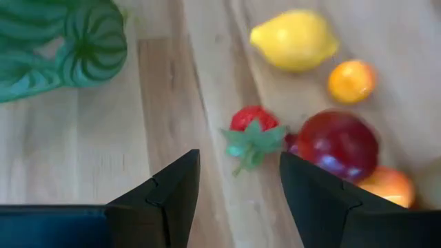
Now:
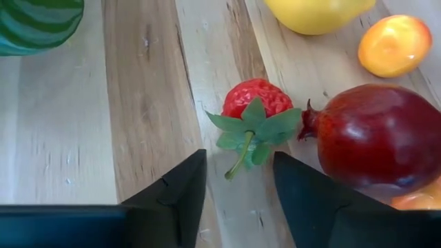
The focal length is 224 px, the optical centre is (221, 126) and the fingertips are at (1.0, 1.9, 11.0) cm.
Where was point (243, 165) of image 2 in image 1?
[245, 166]
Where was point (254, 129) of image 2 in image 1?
[253, 140]
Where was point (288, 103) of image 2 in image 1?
[276, 122]
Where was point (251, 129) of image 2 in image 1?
[251, 140]
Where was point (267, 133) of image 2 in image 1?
[262, 143]
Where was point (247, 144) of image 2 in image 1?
[248, 151]
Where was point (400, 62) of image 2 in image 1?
[356, 94]
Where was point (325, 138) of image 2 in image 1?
[301, 148]
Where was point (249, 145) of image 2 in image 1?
[250, 151]
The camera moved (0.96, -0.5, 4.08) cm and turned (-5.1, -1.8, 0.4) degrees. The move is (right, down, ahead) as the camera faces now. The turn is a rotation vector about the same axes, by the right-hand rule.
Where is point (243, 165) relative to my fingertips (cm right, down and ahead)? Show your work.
In image 1: (245, 166)
Lens distortion: small
Without the rotation = (245, 166) rotated by (5.1, 1.8, -0.4) degrees = (252, 146)
Shift in y = 146 - 165 = -19 px
Pixels from centre = 146 - 126 = 20 px
Depth = (focal length × move down - pixels from centre × move ahead) / shift = (224 × (-0.5) - 20 × 4.08) / (-19) = (-112 - 81.6) / (-19) = -193.6 / (-19) = 10.2 cm
Right of the camera = (x - centre x) × depth / focal length = (243 - 221) × 10.2 / 224 = 1.0 cm
Down from the camera = (y - centre y) × depth / focal length = (165 - 126) × 10.2 / 224 = 1.8 cm
Offset = (right, down, depth) - fingertips = (1.0, 1.8, 10.2) - (1.0, 1.9, 11.0) = (0.0, -0.1, -0.8) cm
Between the fingers? yes
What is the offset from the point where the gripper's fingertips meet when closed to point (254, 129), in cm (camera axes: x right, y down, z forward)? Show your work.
In image 1: (253, 140)
Lens distortion: small
Without the rotation = (253, 140) rotated by (5.1, 1.8, -0.4) degrees = (260, 120)
Shift in y = 120 - 129 = -9 px, too small to triangulate
Estimated depth ≈ 9.0 cm
Right of the camera = (x - centre x) × depth / focal length = (254 - 221) × 9.0 / 224 = 1.3 cm
Down from the camera = (y - centre y) × depth / focal length = (129 - 126) × 9.0 / 224 = 0.1 cm
Offset = (right, down, depth) - fingertips = (1.3, 0.1, 9.0) - (1.0, 1.9, 11.0) = (0.3, -1.8, -2.0) cm
Between the fingers? no
